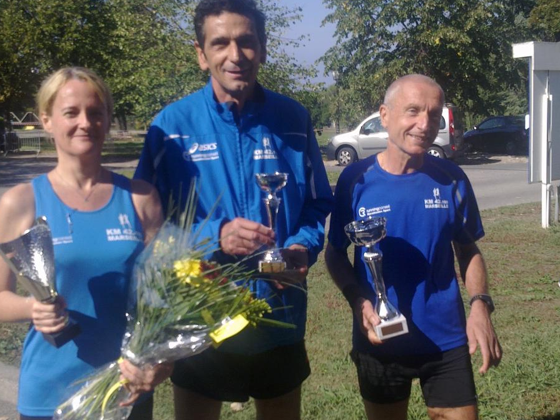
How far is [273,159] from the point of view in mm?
2717

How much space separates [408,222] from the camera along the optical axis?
276cm

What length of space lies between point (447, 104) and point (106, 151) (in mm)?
16839

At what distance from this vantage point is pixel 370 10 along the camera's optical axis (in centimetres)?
2699

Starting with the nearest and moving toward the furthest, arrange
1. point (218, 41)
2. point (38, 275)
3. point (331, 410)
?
point (38, 275) → point (218, 41) → point (331, 410)

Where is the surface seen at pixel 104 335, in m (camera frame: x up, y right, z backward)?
(-0.41, -0.58, -2.35)

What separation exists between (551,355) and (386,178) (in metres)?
3.09

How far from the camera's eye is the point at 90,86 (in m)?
2.40

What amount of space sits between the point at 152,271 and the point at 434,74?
27.3m

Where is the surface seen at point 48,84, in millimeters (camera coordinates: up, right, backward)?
(424, -784, -2389)

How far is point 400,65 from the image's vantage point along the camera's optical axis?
2691cm

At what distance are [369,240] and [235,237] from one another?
485 mm

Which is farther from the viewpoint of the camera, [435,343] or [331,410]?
[331,410]

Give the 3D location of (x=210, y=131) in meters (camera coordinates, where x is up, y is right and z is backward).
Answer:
(0.30, -0.26, -2.68)

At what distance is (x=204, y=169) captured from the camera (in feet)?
8.69

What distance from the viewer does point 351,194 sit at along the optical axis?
2895 mm

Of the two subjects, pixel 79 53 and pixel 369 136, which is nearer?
pixel 369 136

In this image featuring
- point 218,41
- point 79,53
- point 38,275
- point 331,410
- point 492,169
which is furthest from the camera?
point 79,53

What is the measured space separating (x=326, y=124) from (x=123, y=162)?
44880mm

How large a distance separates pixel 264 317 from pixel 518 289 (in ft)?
17.2

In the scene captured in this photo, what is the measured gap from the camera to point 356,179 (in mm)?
2905

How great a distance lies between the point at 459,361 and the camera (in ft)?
8.97

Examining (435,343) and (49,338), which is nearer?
(49,338)
